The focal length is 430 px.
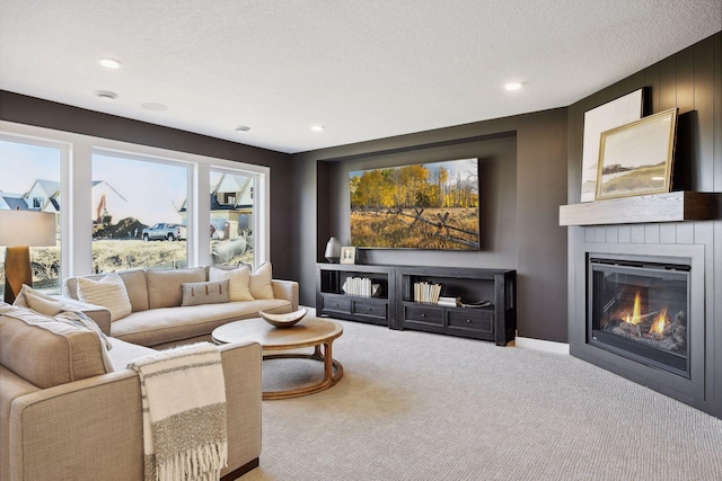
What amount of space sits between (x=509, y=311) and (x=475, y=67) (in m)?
2.61

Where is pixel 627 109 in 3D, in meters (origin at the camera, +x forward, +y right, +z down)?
(3.40, 2.13, -1.04)

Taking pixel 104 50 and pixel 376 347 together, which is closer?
pixel 104 50

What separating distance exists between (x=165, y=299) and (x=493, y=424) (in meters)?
3.44

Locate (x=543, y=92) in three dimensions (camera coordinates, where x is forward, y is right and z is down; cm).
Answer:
(380, 162, -132)

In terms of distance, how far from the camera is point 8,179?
3.89 metres

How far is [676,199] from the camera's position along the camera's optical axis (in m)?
2.80

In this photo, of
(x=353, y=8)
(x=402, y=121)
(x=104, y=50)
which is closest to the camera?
(x=353, y=8)

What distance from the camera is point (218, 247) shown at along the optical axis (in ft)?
18.7

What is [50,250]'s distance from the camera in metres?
4.14

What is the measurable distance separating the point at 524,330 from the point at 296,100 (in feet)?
10.8

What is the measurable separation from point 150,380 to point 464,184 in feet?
13.7

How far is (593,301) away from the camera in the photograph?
387 cm

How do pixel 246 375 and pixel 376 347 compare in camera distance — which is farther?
pixel 376 347

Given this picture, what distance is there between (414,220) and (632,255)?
103 inches

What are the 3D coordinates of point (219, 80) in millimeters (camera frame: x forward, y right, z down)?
(3482, -1156, -1309)

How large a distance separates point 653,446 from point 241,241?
5070mm

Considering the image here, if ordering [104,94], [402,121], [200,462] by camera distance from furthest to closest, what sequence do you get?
[402,121], [104,94], [200,462]

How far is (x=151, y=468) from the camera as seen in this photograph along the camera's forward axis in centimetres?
164

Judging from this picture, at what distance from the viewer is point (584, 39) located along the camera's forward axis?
277 cm

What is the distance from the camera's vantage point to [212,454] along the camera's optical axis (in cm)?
180

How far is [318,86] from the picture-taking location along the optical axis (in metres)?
3.60
